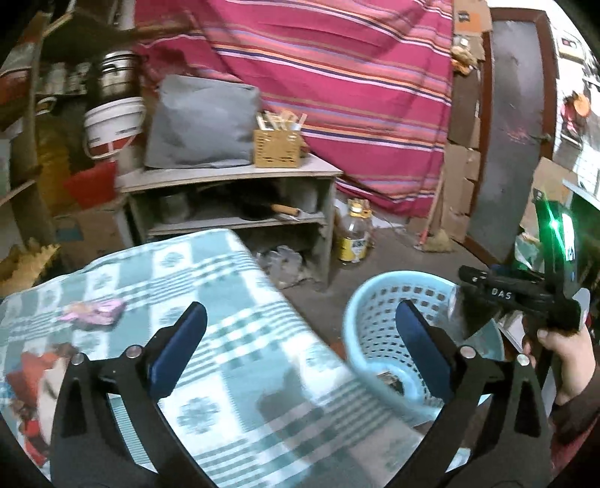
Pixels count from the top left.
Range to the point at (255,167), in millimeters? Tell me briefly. The camera sees the point at (255,167) at a depth of 769 mm.
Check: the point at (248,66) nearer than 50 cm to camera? no
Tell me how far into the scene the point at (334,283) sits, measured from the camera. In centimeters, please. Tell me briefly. In this image, the depth of the point at (334,283) is roughly 111.2 cm.
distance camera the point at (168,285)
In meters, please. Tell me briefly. The range from the camera to the point at (168,285) is 0.341 m.
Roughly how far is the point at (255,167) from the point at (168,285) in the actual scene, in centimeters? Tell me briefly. As the crow flies, the point at (255,167) to the point at (168,285) is 54.2 cm.
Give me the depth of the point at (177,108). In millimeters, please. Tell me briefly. In camera coordinates, the point at (177,108) has a depth of 638 mm.
